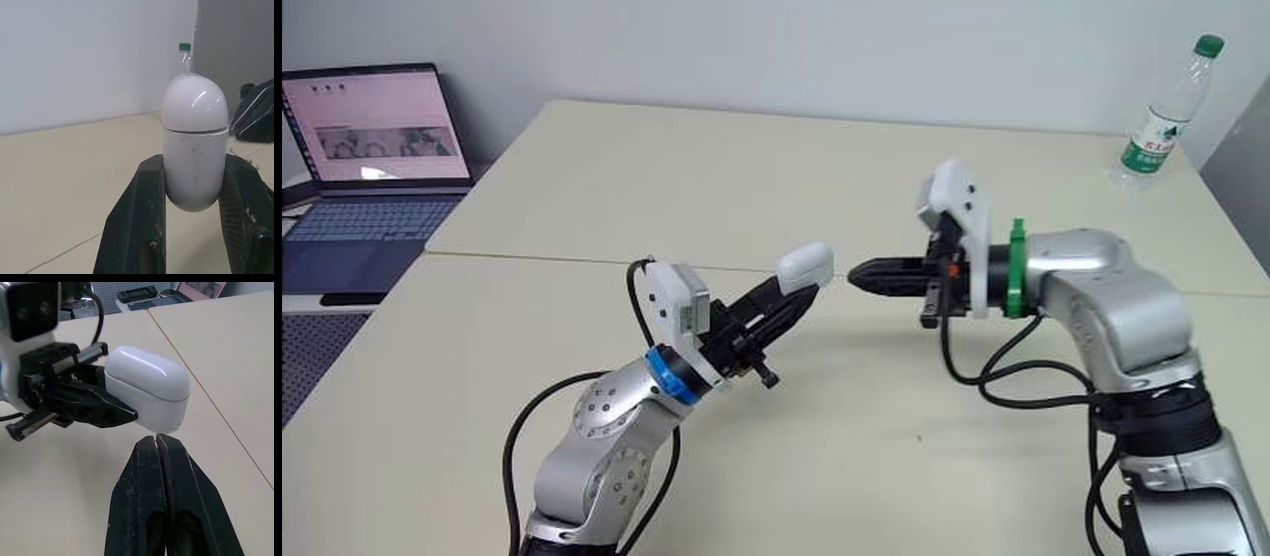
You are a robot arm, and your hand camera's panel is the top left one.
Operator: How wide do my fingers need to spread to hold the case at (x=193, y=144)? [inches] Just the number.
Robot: 0.8
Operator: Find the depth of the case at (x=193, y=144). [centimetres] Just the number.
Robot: 7.6
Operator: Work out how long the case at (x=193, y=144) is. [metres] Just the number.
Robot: 0.045
